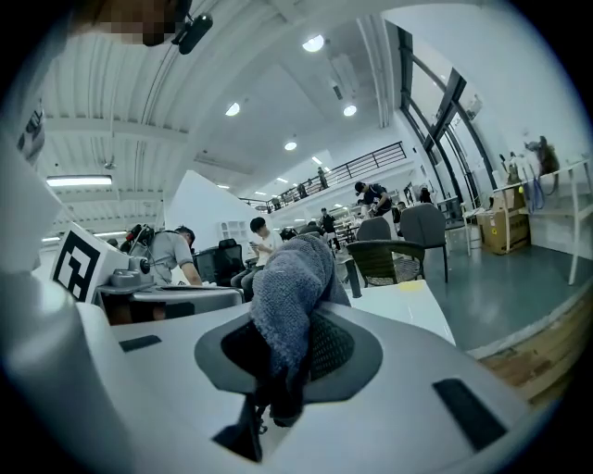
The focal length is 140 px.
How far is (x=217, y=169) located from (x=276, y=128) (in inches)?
111.43

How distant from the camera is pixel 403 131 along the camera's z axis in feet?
12.11

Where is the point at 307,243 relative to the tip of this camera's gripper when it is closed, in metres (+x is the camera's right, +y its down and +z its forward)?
(0.017, -0.044, 0.001)

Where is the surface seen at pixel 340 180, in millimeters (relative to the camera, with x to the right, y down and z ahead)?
(2017, -2233, 5766)

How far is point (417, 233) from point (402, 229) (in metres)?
0.15

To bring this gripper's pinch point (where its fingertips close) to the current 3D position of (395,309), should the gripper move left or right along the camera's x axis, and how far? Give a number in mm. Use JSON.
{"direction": "right", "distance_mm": 354}

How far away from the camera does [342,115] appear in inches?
166.30

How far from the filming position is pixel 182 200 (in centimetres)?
289.8

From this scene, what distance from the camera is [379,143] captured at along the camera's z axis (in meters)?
4.71

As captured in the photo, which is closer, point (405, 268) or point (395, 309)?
point (395, 309)

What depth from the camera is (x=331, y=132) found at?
5.01 metres

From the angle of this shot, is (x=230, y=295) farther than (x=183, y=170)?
No

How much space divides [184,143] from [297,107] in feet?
12.69

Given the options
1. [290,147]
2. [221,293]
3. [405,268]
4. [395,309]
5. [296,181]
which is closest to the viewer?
[221,293]

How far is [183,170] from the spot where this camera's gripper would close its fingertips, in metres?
2.83

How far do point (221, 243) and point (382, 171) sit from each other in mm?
6062

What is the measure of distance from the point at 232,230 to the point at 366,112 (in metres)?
6.75

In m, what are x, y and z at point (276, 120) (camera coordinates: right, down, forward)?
(-0.602, -3.730, 3.944)

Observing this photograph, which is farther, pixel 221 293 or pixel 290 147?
pixel 290 147

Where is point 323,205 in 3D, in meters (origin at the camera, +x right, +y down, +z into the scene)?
(1.322, -1.209, 6.165)

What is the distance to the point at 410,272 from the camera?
71.8 cm

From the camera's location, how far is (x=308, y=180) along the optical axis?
6285mm

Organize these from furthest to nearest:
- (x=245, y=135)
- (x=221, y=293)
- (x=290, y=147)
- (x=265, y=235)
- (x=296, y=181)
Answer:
1. (x=296, y=181)
2. (x=290, y=147)
3. (x=245, y=135)
4. (x=265, y=235)
5. (x=221, y=293)

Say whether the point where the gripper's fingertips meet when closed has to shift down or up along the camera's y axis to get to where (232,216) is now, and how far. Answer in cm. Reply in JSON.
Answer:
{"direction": "up", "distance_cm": 57.3}

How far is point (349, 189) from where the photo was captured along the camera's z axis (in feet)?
18.38

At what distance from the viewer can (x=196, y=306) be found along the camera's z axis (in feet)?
0.31

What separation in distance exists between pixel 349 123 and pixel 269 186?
4583mm
